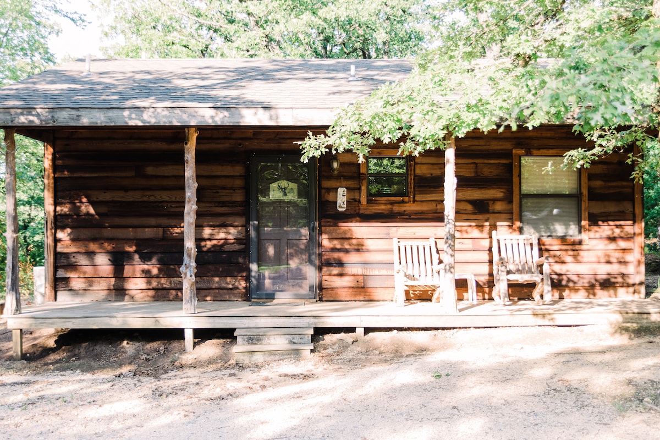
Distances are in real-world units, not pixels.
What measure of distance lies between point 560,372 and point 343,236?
314cm

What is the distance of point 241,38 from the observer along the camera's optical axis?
14617 mm

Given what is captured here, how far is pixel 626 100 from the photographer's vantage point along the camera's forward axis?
8.31 ft

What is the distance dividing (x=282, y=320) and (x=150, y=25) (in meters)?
14.2

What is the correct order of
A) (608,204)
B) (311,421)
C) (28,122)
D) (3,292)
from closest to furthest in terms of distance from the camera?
(311,421), (28,122), (608,204), (3,292)

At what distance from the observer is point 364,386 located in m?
3.97

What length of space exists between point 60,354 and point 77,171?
94.6 inches

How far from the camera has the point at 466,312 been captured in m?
5.42

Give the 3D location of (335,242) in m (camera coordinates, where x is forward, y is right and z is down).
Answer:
(6.38, 0.08, 0.31)

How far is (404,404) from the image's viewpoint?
3.55m

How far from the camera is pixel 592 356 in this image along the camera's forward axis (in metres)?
4.45

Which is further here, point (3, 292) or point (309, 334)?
point (3, 292)

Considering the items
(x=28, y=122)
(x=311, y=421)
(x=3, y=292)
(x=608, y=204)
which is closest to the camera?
(x=311, y=421)

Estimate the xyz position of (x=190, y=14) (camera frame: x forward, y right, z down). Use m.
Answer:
(15.89, -4.69, -6.93)

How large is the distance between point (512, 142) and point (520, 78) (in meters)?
2.91

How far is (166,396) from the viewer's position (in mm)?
3986

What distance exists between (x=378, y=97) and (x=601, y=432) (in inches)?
118

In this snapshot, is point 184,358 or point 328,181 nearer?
point 184,358

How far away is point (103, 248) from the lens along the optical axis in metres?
6.41

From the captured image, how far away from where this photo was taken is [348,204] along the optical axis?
20.9ft

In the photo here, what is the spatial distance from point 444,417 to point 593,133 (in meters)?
3.60

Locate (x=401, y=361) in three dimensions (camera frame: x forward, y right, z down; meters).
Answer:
(4.77, 0.72, 1.42)
